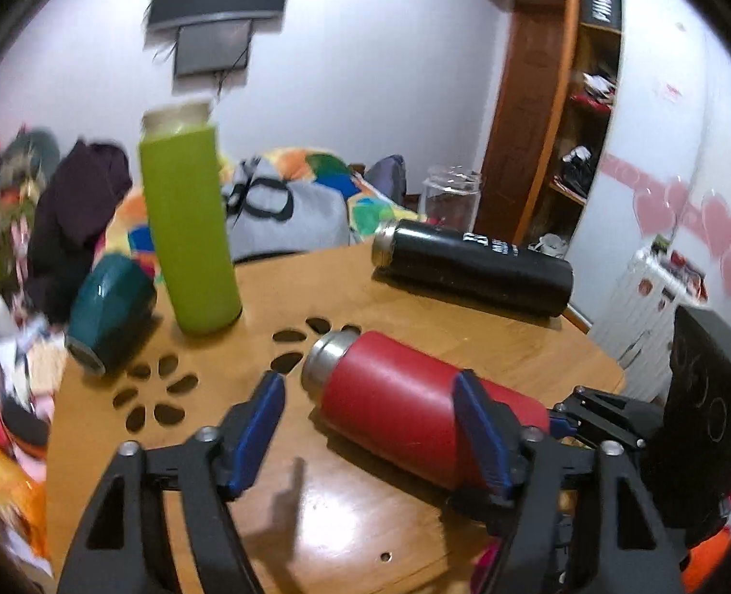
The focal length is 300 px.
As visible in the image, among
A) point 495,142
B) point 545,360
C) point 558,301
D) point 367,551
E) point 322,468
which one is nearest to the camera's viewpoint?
point 367,551

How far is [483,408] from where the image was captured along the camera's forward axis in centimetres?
8.7

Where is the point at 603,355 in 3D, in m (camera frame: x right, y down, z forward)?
(0.258, 0.063, 0.239)

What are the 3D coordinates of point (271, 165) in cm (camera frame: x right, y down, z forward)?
(-21.2, -29.3, 59.3)

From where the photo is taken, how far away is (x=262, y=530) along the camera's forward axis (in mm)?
111

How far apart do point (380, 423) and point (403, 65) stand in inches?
83.52

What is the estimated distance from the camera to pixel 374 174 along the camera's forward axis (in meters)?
1.801

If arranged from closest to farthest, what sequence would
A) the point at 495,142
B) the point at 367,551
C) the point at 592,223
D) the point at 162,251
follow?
the point at 367,551, the point at 162,251, the point at 592,223, the point at 495,142

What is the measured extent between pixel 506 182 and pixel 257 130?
189.5cm

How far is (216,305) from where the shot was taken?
21.7cm

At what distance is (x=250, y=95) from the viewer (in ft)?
4.167

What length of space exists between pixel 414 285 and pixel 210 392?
0.723 feet

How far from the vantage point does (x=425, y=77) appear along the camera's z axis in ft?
5.337

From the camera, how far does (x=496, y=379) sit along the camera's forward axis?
0.210 m

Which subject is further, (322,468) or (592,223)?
(592,223)

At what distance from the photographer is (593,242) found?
1.071 m

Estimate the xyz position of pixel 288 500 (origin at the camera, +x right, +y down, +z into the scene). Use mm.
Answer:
(-42, 109, 128)

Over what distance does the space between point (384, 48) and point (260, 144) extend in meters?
1.002

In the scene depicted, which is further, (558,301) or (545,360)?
(558,301)

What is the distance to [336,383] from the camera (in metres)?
0.135

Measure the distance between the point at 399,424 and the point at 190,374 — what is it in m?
0.161

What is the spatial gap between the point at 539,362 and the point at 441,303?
0.373 ft

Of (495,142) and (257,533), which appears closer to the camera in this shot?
(257,533)
